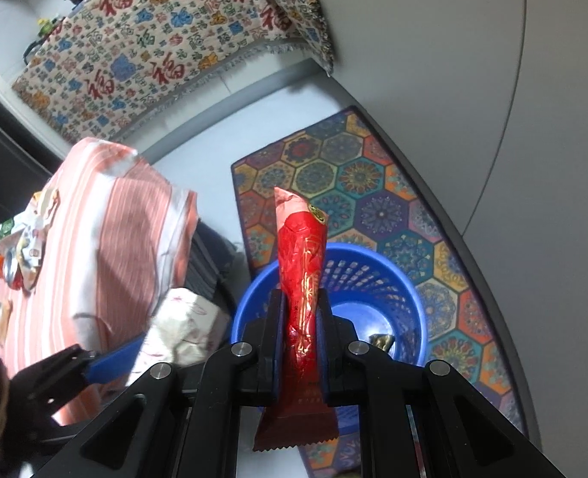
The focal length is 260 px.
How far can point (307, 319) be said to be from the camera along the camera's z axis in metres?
0.10

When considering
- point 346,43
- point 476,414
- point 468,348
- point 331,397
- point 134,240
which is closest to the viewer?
point 476,414

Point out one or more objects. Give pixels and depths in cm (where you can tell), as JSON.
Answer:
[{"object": "colourful hexagon-pattern rug", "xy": [363, 177], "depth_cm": 67.8}, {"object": "carton", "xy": [189, 328]}, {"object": "red snack wrapper", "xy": [304, 272], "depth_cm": 11.0}, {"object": "orange striped cloth", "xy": [118, 237], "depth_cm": 24.3}]

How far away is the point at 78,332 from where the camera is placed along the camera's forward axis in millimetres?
163

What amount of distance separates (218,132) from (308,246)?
1.04 m

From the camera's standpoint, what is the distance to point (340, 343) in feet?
0.27

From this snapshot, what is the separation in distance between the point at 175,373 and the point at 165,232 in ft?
0.90

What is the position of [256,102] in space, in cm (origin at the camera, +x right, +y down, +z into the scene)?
(-15.9, -57.1, 100.4)

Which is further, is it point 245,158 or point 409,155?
point 245,158

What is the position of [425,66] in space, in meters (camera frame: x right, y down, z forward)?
(0.180, -0.233, 0.273)

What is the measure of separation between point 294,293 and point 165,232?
26.1 cm

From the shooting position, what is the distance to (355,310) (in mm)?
519

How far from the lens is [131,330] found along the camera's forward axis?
0.754ft

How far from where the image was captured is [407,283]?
296 mm

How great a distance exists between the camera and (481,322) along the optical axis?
0.43 metres

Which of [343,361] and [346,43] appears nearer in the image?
[343,361]

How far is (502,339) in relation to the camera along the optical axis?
1.301 feet

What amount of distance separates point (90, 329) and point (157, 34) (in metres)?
0.90
